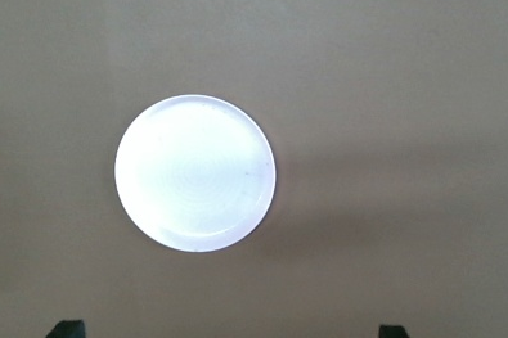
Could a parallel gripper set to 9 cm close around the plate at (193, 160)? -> no
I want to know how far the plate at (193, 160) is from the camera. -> In camera coordinates, the plate at (193, 160) has a depth of 58.3 cm.
